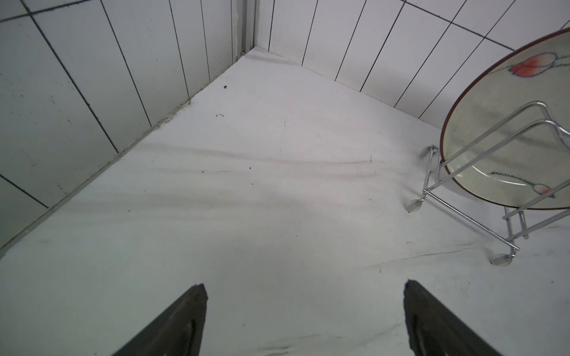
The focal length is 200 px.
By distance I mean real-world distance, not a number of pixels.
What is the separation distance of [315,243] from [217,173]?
0.391 ft

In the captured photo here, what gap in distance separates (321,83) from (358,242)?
0.286 meters

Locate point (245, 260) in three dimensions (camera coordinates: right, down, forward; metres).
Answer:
(-0.041, 0.064, 0.168)

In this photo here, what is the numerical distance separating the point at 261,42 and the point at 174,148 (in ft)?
0.992

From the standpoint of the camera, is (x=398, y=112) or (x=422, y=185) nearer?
(x=422, y=185)

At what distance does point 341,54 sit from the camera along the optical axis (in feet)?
1.185

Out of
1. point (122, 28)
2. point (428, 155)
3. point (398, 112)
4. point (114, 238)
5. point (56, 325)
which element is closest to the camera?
point (56, 325)

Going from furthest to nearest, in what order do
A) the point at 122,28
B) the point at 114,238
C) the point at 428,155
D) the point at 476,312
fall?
the point at 428,155 > the point at 122,28 > the point at 476,312 > the point at 114,238

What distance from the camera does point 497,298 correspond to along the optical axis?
0.205m

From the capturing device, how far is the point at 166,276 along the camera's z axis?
0.491 feet

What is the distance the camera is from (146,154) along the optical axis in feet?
0.668

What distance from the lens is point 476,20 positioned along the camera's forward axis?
0.914 feet

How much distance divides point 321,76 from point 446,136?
247mm

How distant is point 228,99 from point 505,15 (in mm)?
387

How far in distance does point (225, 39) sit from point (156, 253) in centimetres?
37.3

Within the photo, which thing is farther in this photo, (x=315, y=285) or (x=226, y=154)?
(x=226, y=154)

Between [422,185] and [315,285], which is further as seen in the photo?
[422,185]

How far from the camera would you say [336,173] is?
0.808ft

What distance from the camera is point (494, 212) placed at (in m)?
0.274

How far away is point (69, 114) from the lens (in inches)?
7.58

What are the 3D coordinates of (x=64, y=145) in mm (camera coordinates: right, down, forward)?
(-218, -29, 190)

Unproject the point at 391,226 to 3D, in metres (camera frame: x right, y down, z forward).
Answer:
(0.108, 0.049, 0.222)

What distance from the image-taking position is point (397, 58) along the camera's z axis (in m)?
0.334
